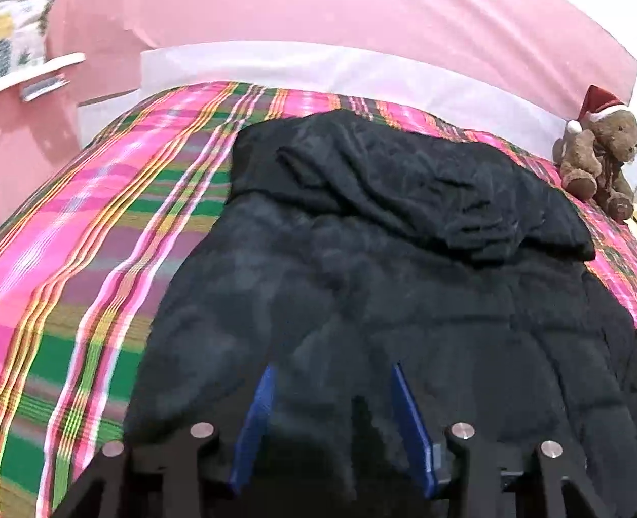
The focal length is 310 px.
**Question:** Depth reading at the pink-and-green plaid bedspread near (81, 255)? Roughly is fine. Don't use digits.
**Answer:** two hundred twenty-one millimetres

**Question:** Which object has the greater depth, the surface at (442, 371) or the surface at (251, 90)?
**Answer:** the surface at (251, 90)

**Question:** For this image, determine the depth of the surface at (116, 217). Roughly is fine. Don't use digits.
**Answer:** two hundred sixty-nine millimetres

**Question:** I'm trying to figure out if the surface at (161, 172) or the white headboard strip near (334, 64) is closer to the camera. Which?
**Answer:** the surface at (161, 172)

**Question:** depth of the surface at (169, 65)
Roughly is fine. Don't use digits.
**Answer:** seven hundred twenty-five millimetres

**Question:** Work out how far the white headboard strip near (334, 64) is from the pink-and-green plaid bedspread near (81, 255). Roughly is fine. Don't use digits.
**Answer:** eight hundred one millimetres

